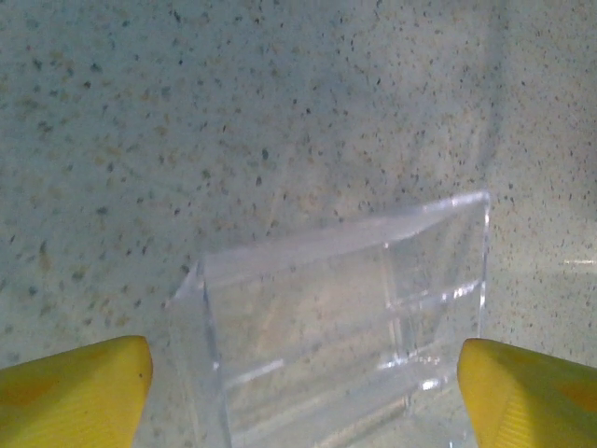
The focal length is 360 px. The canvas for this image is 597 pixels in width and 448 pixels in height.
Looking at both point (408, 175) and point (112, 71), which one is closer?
point (112, 71)

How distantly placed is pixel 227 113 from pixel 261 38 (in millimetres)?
37

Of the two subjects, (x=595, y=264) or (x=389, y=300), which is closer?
(x=389, y=300)

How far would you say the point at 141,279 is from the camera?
0.132 meters

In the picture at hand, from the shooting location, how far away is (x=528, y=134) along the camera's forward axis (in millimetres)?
241

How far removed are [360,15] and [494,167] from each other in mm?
123

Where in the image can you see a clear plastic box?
[336,309]

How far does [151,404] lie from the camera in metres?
0.134

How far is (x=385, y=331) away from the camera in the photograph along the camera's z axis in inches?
7.28

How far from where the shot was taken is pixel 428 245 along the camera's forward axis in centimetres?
19.9

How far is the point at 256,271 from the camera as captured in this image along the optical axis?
0.501 ft

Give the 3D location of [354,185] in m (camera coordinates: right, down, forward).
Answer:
(0.027, -0.018, 0.176)

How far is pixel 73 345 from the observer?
0.123 m

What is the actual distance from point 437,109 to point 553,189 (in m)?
0.123

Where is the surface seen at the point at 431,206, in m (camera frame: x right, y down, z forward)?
(0.073, -0.009, 0.199)

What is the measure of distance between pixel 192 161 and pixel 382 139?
0.315ft

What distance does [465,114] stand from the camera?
0.212 meters

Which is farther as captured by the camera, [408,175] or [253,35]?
[408,175]
